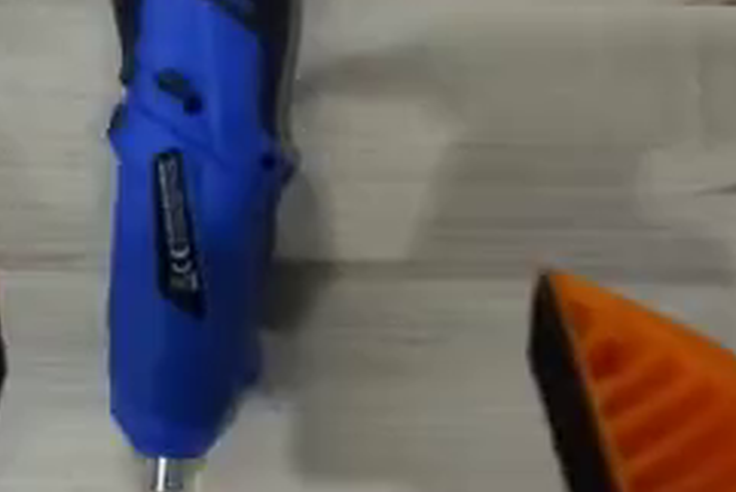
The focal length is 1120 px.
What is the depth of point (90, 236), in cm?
38.1
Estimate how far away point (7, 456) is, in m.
0.39
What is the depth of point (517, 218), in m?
0.37
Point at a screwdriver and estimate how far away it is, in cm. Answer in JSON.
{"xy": [196, 142], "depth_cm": 33.5}
